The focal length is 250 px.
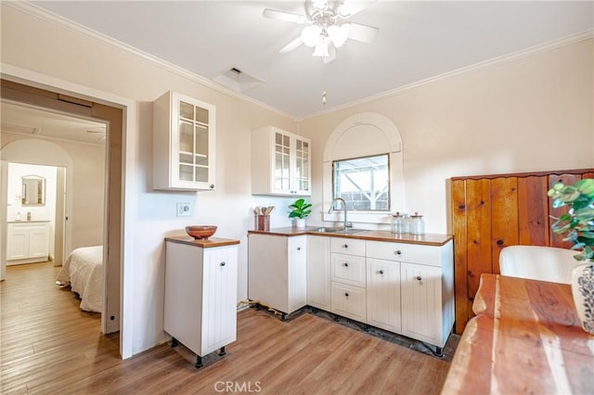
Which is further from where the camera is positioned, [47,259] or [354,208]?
[47,259]

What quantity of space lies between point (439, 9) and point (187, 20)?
5.71 feet

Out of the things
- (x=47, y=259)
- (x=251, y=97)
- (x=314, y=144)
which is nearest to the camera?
(x=251, y=97)

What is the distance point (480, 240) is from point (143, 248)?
2.89 meters

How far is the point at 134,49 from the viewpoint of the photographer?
2.02 meters

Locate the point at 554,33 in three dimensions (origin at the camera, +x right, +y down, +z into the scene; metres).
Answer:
(1.95, -1.24, 1.87)

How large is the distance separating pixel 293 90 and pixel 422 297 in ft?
7.93

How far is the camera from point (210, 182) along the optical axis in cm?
220

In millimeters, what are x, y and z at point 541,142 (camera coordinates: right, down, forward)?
(1988, -449, 2002)

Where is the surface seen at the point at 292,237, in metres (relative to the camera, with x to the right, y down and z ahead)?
(-0.04, 0.42, 2.58)

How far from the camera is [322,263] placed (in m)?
2.62

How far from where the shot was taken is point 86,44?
1813mm

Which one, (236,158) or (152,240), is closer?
(152,240)

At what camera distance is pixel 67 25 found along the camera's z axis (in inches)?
67.6

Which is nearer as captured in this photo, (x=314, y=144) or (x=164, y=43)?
(x=164, y=43)

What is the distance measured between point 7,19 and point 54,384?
7.64ft

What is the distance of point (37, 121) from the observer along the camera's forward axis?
3.63 meters

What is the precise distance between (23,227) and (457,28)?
770 centimetres

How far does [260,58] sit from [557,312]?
2496 millimetres

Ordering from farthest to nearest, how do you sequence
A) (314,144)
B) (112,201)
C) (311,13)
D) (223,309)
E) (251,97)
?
(314,144) > (251,97) > (112,201) > (223,309) > (311,13)

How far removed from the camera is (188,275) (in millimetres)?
1902

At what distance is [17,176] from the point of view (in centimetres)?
517

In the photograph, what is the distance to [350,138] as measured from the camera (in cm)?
313
